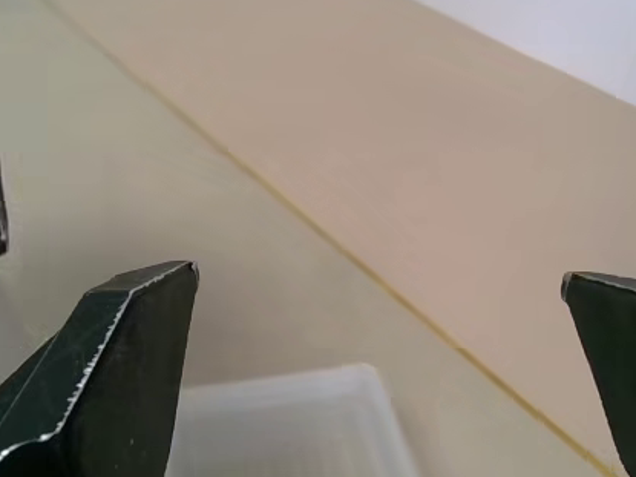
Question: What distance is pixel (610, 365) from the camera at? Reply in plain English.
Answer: The estimated depth of pixel (610, 365) from the camera is 8.9 centimeters.

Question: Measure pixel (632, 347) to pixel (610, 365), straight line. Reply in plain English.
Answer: The estimated distance from pixel (610, 365) to pixel (632, 347) is 0.7 centimeters.

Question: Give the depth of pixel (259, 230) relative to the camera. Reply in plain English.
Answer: The camera sees pixel (259, 230) at a depth of 38.8 centimeters.

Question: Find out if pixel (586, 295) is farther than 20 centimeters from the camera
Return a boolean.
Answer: false

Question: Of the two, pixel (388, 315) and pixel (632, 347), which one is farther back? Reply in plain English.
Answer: Out of pixel (388, 315) and pixel (632, 347), the one further from the camera is pixel (388, 315).

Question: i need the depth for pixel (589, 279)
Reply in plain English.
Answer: From the look of it, pixel (589, 279) is 9.5 centimeters from the camera.

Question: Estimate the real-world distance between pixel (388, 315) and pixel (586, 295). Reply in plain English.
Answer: In the real scene, pixel (388, 315) and pixel (586, 295) are separated by 24.9 centimeters, point to point.

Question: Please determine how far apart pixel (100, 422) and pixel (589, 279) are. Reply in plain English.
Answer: The direct distance between pixel (100, 422) and pixel (589, 279) works out to 7.4 centimeters.

